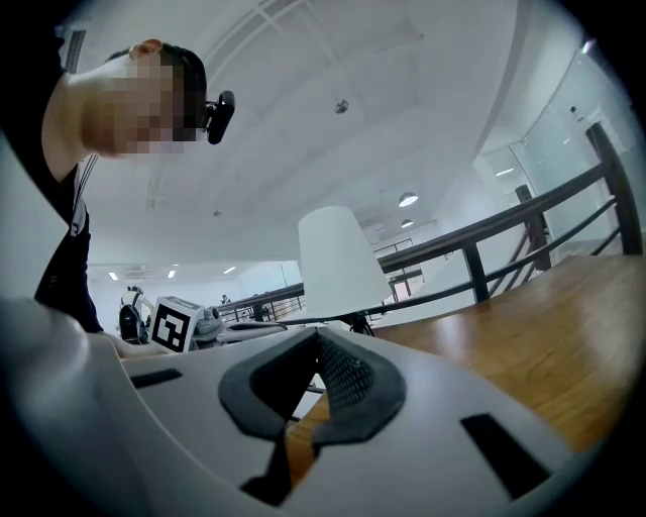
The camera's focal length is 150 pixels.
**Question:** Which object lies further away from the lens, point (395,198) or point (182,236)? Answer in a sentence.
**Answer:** Point (395,198) is farther.

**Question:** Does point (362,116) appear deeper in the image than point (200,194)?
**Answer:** No.

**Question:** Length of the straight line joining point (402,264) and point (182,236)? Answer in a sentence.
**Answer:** It's about 16.6 feet.

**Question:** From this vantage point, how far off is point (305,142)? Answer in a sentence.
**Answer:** Its depth is about 8.9 feet.

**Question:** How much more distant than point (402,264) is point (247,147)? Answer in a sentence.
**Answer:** Point (247,147) sits 5.8 feet further back.

